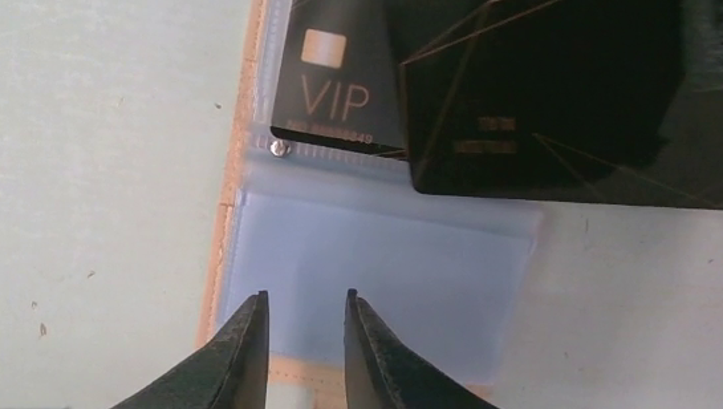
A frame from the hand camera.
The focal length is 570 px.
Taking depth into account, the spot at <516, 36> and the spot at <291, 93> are six centimetres apart.
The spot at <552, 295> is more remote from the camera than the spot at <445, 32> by eight centimetres.
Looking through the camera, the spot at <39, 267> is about seventeen centimetres away.
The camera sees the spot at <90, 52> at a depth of sixteen centimetres.
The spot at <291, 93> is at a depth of sixteen centimetres.
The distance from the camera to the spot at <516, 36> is thirteen centimetres.
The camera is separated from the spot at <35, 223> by seventeen centimetres.
